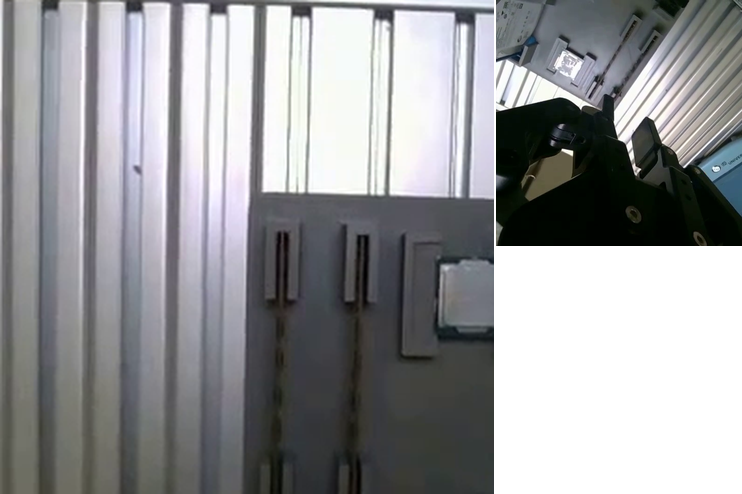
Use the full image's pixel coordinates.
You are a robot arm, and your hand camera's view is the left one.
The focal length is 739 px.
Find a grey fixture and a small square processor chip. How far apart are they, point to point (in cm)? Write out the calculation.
Grey fixture: at (455, 459), depth ≈ 35.7 cm
Small square processor chip: at (472, 295), depth ≈ 34.1 cm
Difference in the image plane ≈ 8.0 cm
Depth difference = 35.7 − 34.1 = 1.6 cm
Straight-line distance = √(difference in the image plane² + depth difference²) = √(8.0² + 1.6²) = 8.2 cm
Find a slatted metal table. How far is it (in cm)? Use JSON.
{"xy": [47, 310], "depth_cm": 35.6}
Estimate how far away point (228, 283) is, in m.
0.356
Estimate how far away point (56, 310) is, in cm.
35.6
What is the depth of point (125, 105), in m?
0.351
